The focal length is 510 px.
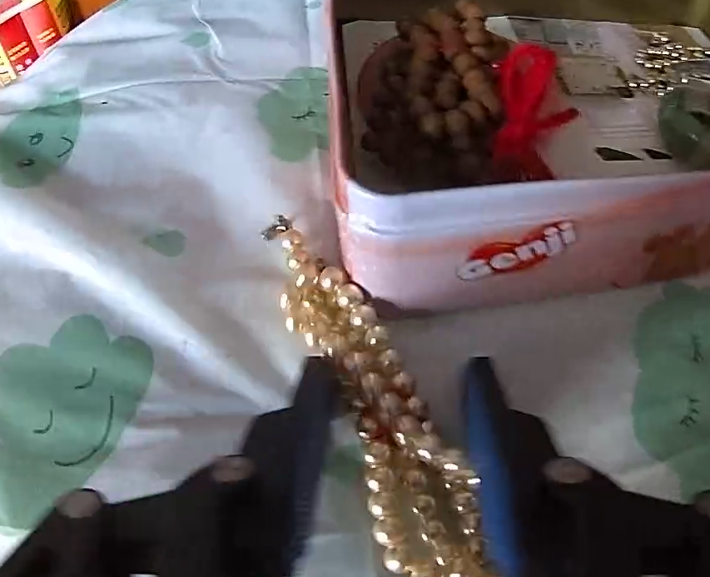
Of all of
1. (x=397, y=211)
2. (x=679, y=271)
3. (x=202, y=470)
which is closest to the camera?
(x=202, y=470)

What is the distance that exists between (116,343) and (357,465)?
67mm

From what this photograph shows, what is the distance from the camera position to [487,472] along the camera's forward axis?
87 millimetres

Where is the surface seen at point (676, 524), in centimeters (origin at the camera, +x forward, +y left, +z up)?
(6.3, -4.9, -3.9)

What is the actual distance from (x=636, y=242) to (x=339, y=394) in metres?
0.082

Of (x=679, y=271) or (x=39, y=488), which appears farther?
(x=679, y=271)

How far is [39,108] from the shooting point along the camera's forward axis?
17.9cm

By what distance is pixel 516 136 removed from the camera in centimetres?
12.8

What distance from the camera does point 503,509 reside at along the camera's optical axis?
7.5cm

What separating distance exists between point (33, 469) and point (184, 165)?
0.106 metres

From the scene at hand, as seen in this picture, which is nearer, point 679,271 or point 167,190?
point 679,271

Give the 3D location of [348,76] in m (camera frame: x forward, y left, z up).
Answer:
(0.183, 0.003, 0.080)

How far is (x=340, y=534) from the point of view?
0.099 meters

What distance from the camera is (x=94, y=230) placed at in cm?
14.1

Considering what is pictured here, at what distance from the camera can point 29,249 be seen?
0.445 ft

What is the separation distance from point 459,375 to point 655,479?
0.190ft

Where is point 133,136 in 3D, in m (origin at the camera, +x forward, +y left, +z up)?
(0.168, 0.081, 0.053)

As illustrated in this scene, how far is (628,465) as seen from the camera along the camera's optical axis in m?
0.108

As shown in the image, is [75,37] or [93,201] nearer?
[93,201]

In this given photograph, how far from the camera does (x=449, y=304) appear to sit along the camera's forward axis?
0.130 m

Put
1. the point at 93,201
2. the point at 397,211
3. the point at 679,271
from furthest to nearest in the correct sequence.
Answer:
the point at 93,201 → the point at 679,271 → the point at 397,211

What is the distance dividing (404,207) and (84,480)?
0.095 m

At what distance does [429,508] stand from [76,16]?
131.5 cm
